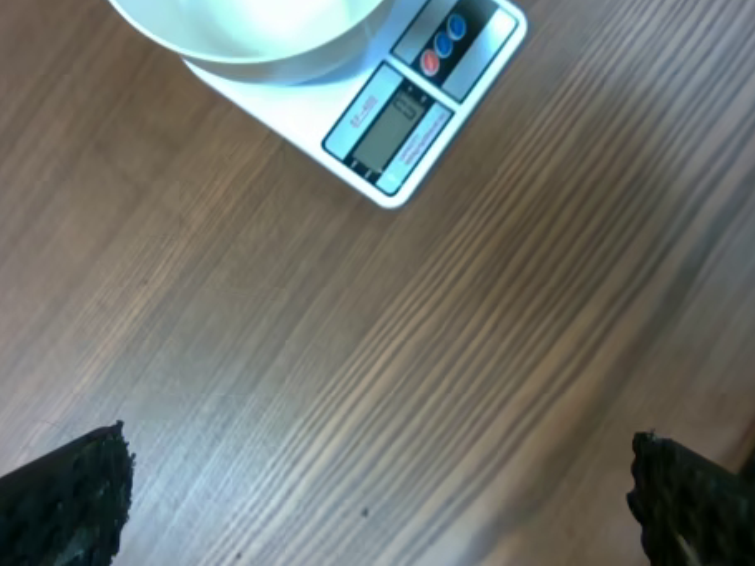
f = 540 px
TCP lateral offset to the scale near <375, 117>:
1.0cm left
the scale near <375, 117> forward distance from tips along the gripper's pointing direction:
26.5cm
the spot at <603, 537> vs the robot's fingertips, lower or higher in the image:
lower
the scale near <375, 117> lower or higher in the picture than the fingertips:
higher
